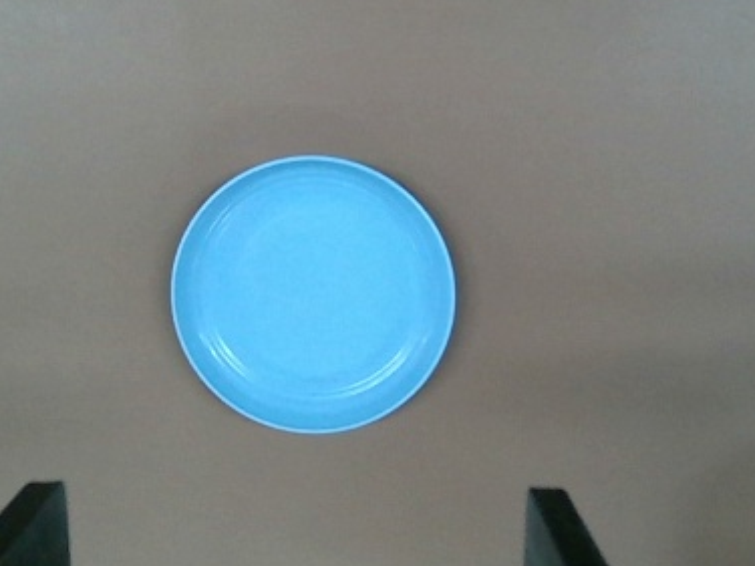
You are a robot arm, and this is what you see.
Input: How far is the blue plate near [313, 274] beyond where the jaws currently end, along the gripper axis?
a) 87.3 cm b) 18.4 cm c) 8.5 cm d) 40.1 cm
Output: d) 40.1 cm
